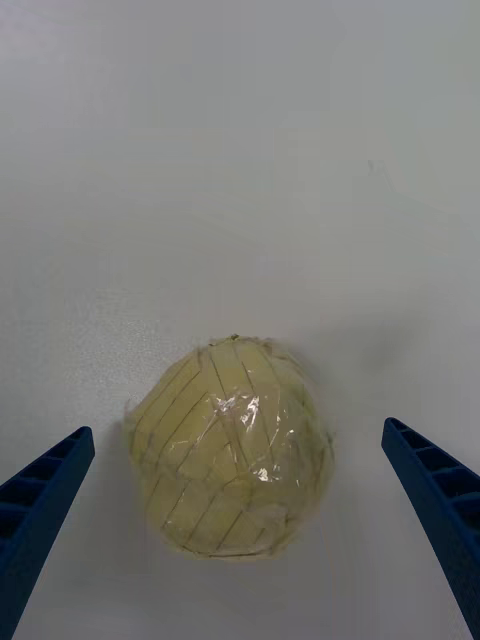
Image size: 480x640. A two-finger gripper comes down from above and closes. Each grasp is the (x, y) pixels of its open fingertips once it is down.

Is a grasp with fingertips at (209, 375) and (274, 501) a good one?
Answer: No

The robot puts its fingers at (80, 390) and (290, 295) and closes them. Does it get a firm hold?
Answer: No

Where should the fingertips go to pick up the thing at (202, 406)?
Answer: [[94, 464], [351, 429]]

